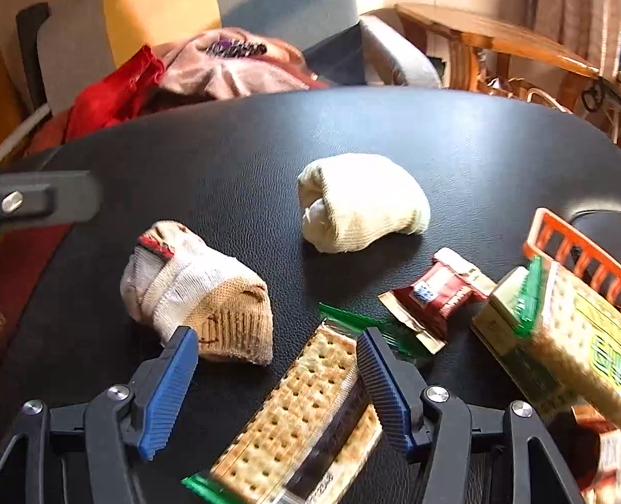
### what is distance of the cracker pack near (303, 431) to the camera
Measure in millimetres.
The depth is 106 millimetres.

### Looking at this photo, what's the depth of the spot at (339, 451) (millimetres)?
Close to 100 millimetres.

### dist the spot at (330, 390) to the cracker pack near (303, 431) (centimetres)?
Looks like 2 centimetres.

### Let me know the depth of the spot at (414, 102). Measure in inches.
12 inches.

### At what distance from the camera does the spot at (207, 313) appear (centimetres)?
Maybe 14 centimetres.

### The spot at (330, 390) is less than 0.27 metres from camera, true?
Yes.

